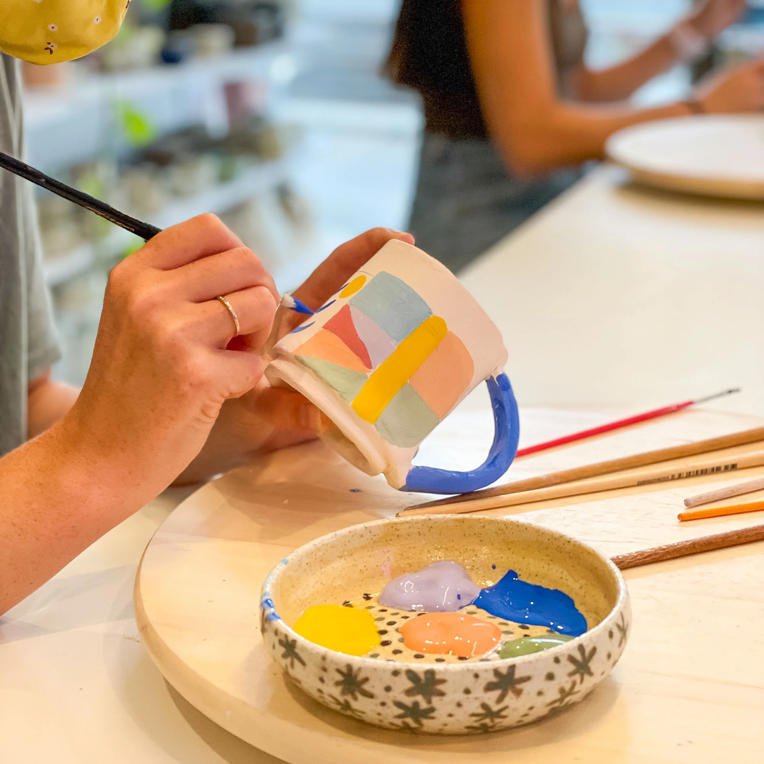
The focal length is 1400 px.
Q: How long is the speckled ceramic dish seen at (x=447, y=683), in m?
A: 0.130 m.
Q: What's the minimum gripper opening that fits around the ceramic mug seen at (x=400, y=369), in m?
A: 0.090 m.
Q: How far is the ceramic mug seen at (x=400, y=369) from me, looking through this camera, in m?
A: 0.617 m.
Q: From where this photo was taken, how far away is the speckled ceramic dish seen at (x=447, y=683), in m?
A: 0.476 m.
